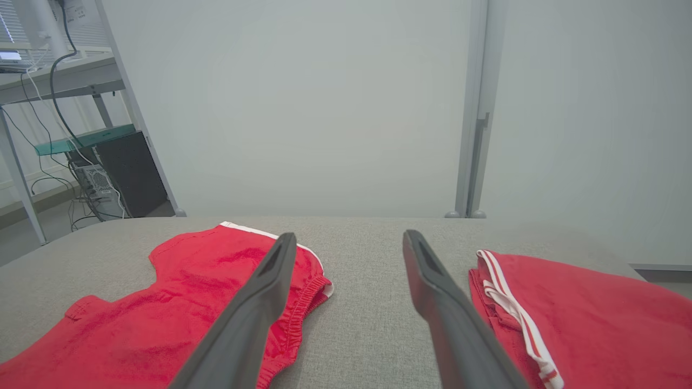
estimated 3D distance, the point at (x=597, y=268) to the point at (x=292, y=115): 25.7 inches
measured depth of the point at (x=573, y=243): 13.9 inches
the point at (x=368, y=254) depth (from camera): 14.5 inches
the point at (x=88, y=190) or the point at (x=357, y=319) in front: The point at (x=357, y=319)
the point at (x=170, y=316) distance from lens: 10.9 inches
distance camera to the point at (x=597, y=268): 11.8 inches
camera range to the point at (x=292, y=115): 27.3 inches
